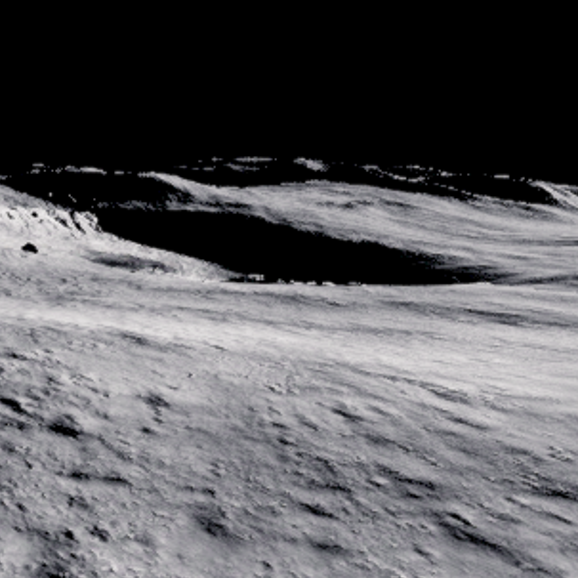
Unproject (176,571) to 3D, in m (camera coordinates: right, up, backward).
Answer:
(-1.56, -3.97, -7.91)

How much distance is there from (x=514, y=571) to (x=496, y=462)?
440 centimetres

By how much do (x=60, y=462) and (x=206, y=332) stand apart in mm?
19717

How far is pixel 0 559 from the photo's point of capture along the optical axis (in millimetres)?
7547

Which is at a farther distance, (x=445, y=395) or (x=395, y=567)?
(x=445, y=395)

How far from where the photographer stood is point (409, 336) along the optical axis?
39799 mm

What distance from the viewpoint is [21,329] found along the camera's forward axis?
2323 centimetres

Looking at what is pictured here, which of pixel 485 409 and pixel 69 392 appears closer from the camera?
pixel 69 392

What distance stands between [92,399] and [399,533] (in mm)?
8308

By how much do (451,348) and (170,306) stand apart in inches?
840

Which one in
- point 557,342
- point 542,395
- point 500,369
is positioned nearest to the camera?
point 542,395

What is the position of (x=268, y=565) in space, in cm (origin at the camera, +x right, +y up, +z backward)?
(-29, -401, -837)

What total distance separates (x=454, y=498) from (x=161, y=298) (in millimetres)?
42704

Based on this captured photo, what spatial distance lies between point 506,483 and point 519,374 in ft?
42.0

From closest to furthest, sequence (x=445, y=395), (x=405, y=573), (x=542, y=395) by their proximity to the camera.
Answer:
1. (x=405, y=573)
2. (x=445, y=395)
3. (x=542, y=395)

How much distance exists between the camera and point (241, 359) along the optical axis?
21.5 meters

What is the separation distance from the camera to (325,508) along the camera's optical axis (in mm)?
10347

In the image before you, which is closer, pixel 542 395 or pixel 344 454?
pixel 344 454

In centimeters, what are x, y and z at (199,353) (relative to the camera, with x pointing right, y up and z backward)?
(-328, -241, -2164)

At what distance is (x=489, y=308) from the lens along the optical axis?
2309 inches

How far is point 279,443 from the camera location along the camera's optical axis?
13.1 meters

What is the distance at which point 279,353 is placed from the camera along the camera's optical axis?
948 inches

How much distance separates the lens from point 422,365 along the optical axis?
2498 centimetres
